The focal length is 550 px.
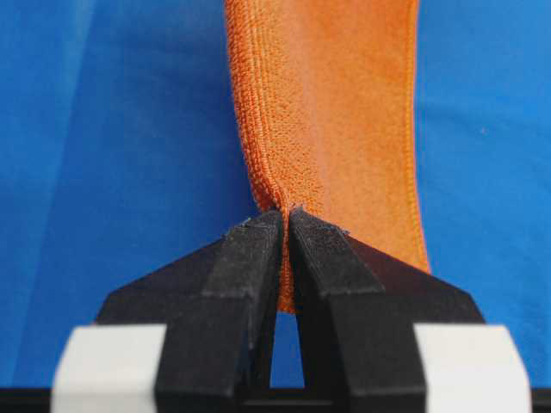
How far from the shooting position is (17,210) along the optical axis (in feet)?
0.938

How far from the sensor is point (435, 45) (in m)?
0.298

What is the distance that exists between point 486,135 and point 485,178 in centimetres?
2.4

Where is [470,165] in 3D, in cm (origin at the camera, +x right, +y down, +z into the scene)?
(10.6, -1.9, 28.3)

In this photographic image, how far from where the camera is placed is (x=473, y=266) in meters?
0.273

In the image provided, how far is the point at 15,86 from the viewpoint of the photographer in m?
0.301

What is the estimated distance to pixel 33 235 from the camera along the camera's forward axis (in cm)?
28.3

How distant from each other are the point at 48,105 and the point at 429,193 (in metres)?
0.208

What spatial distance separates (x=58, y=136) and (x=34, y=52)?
53mm

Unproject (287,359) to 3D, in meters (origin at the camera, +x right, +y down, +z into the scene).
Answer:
(0.011, 0.077, 0.269)

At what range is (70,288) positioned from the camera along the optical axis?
0.277 m

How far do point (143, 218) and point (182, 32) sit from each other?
0.107 m

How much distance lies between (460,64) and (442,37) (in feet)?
0.059

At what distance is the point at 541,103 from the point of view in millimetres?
292

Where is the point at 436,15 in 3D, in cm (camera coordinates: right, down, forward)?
(9.4, -10.4, 30.2)

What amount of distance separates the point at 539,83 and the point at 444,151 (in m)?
0.068

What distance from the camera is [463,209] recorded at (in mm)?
279

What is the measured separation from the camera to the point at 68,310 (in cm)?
27.4
